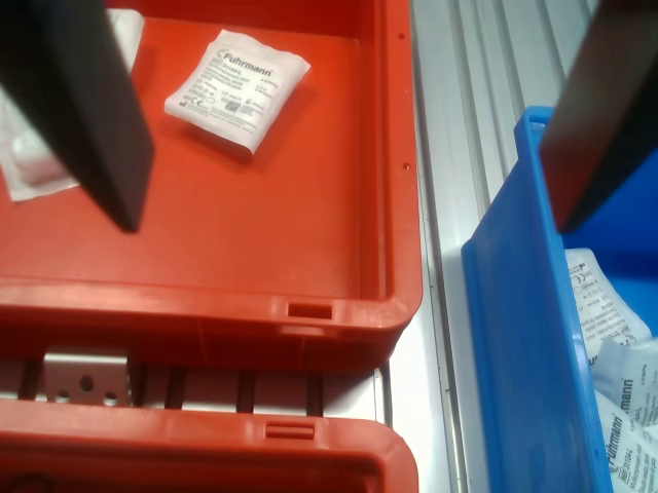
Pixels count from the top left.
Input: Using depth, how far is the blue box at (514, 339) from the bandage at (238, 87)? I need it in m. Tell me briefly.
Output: Roughly 0.246 m.
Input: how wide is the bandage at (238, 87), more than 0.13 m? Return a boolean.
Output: false
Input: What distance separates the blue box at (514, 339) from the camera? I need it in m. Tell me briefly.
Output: The camera is 0.329 m from the blue box at (514, 339).
